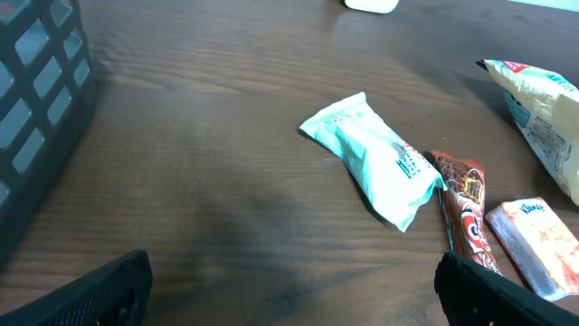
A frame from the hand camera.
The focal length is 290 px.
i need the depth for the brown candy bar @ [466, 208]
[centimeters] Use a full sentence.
The brown candy bar @ [466, 208] is at a depth of 23.1 cm.
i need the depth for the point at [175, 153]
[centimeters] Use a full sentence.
The point at [175, 153] is at a depth of 23.8 cm.
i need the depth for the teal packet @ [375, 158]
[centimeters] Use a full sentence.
The teal packet @ [375, 158] is at a depth of 23.3 cm.
